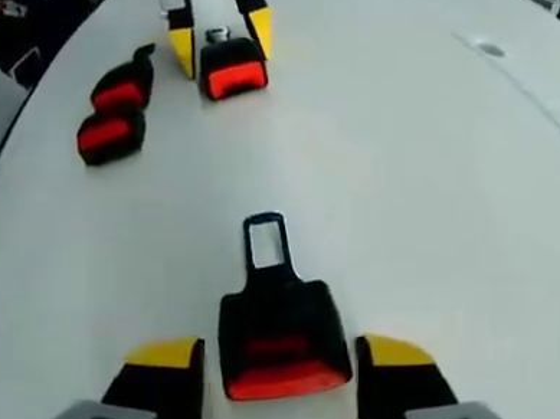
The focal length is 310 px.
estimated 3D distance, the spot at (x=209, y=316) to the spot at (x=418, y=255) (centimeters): 11
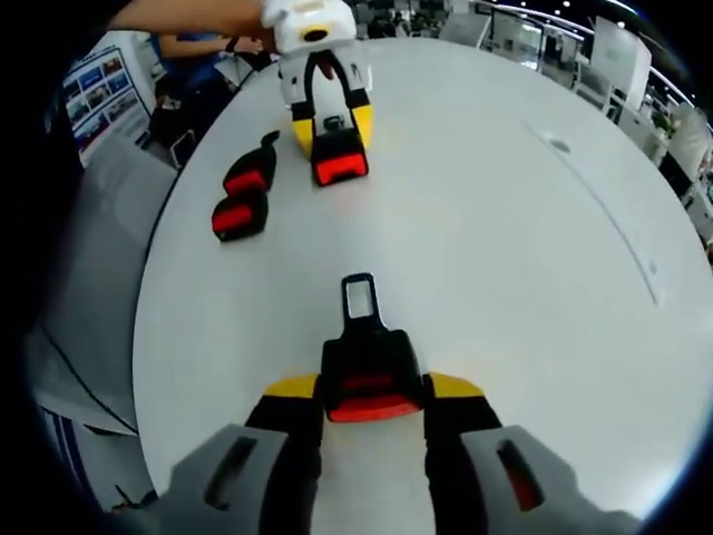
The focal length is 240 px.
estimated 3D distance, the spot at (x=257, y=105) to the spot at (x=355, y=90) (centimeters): 41
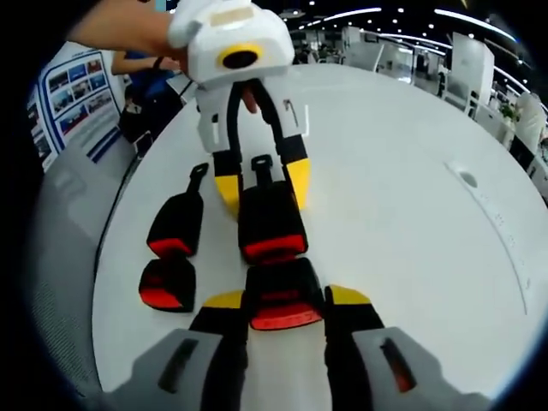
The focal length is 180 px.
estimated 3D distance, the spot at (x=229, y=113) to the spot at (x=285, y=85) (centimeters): 5
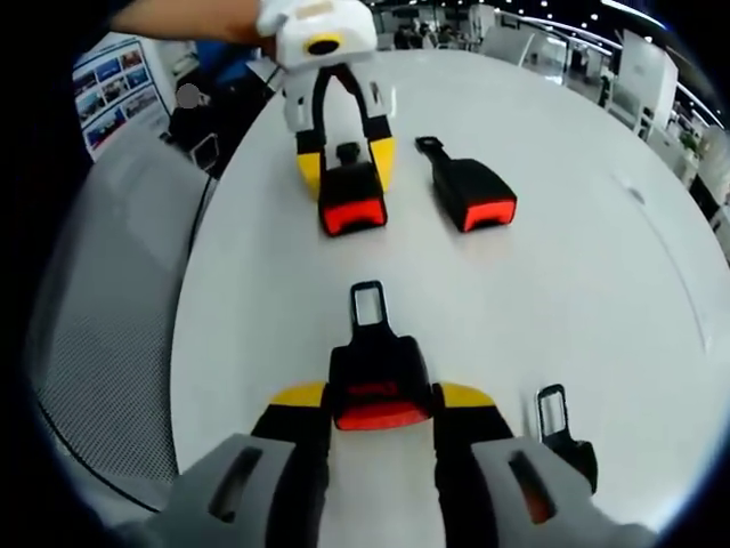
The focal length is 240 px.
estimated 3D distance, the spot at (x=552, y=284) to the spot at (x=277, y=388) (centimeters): 20
